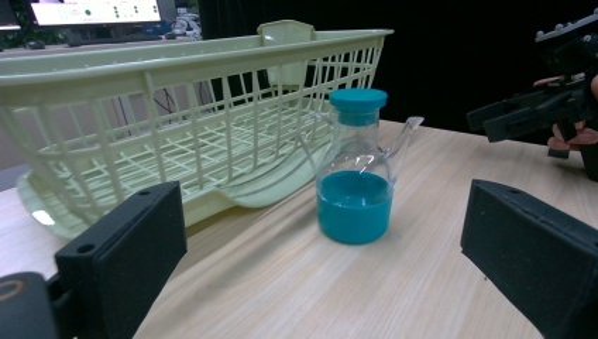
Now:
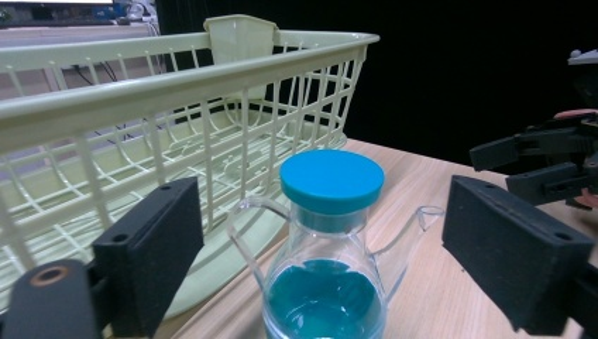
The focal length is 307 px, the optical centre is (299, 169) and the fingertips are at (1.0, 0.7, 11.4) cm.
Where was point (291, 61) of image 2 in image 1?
[327, 44]
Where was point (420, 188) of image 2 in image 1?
[429, 148]
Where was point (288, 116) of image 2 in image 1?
[326, 84]
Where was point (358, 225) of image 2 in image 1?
[373, 123]
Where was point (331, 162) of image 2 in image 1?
[357, 92]
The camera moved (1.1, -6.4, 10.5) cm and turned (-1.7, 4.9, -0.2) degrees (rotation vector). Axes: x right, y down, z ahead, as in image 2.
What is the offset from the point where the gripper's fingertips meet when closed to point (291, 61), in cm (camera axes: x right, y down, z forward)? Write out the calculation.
In image 1: (327, 44)
Lens distortion: small
With the camera's turn undone = (327, 44) rotated by (1.7, -4.9, 0.2) degrees = (301, 34)
Shift in y = 34 - 61 = -27 px
Pixels from centre = 34 - 169 = -135 px
Depth = (focal length * move down - pixels from centre * move ahead) / shift = (307 * (-6.4) - (-135) * 10.5) / (-27) = (-1964.8 - (-1417.5)) / (-27) = -547.3 / (-27) = 20.3 cm
Right of the camera = (x - centre x) * depth / focal length = (291 - 299) * 20.3 / 307 = -0.5 cm
Down from the camera = (y - centre y) * depth / focal length = (61 - 169) * 20.3 / 307 = -7.1 cm
Offset = (right, down, depth) - fingertips = (-0.5, -7.1, 20.3) - (1.0, 0.7, 11.4) = (-1.5, -7.8, 8.9) cm
If I closed now, would that point be between the fingertips? no
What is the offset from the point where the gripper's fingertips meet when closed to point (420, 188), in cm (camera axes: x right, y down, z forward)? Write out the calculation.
In image 1: (429, 148)
Lens distortion: small
With the camera's turn undone = (429, 148) rotated by (1.7, -4.9, 0.2) degrees = (399, 140)
Shift in y = 140 - 188 = -48 px
Pixels from centre = 140 - 169 = -29 px
Depth = (focal length * move down - pixels from centre * move ahead) / shift = (307 * (-6.4) - (-29) * 10.5) / (-48) = (-1964.8 - (-304.5)) / (-48) = -1660.3 / (-48) = 34.6 cm
Right of the camera ≈ 13.8 cm
Down from the camera ≈ 2.1 cm
Offset = (right, down, depth) - fingertips = (13.8, 2.1, 34.6) - (1.0, 0.7, 11.4) = (12.8, 1.4, 23.2) cm
If I closed now, would that point be between the fingertips? no
